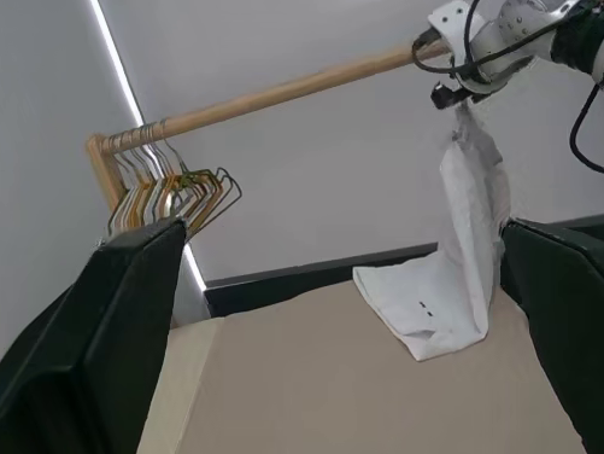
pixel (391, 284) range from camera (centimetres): 68
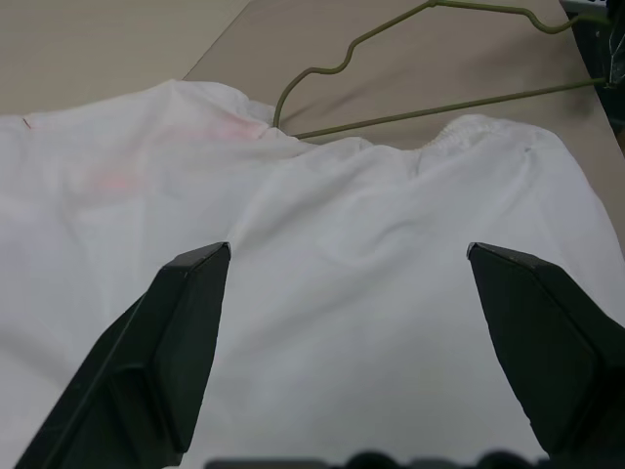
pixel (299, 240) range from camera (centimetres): 23
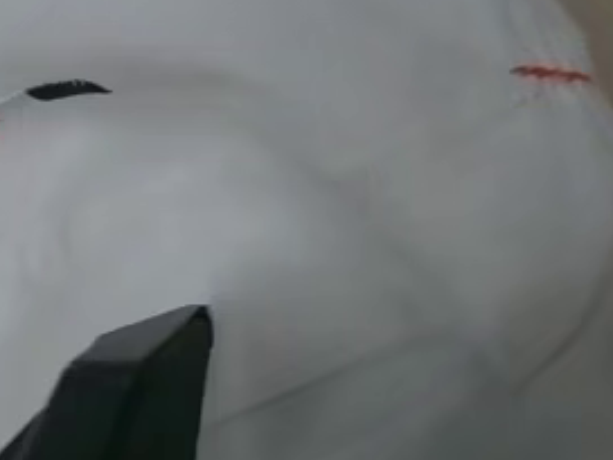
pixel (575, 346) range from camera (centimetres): 9
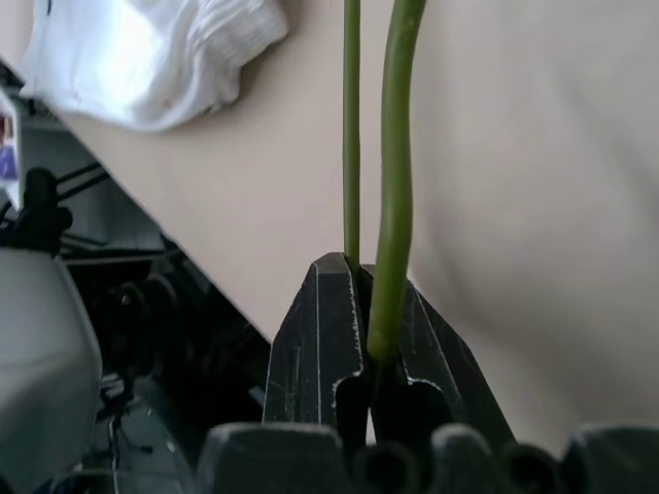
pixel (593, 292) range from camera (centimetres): 8
